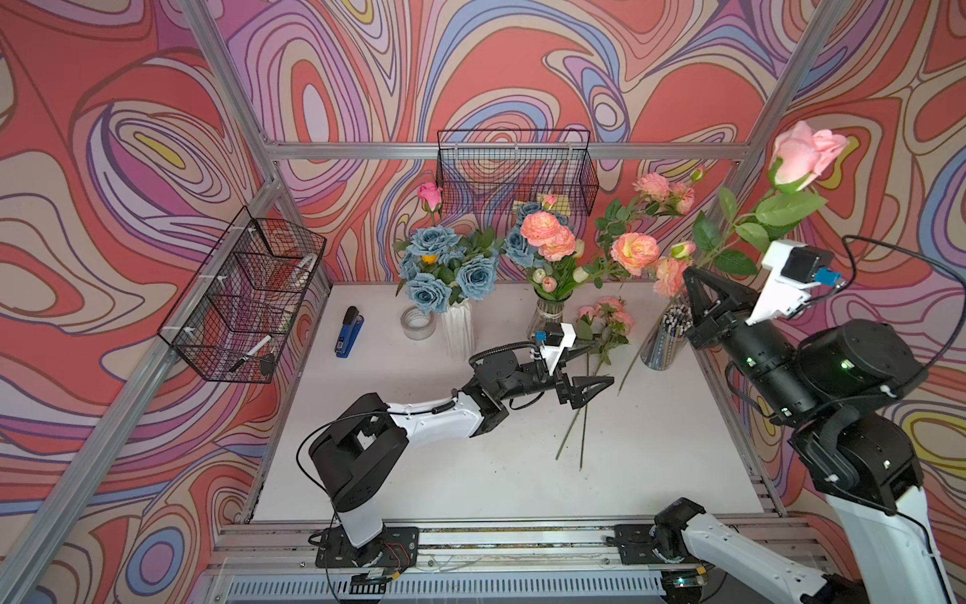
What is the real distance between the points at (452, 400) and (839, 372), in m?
0.452
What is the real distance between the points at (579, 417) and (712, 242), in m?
0.583
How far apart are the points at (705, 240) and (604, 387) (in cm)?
28.3
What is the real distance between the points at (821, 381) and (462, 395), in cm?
46.4
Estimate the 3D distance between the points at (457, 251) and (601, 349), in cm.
51.6
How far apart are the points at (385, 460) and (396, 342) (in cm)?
65.2
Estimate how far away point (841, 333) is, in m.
0.326
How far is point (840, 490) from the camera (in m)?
0.346
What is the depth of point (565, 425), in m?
0.920
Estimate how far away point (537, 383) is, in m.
0.653
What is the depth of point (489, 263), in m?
0.749
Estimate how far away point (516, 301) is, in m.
1.180
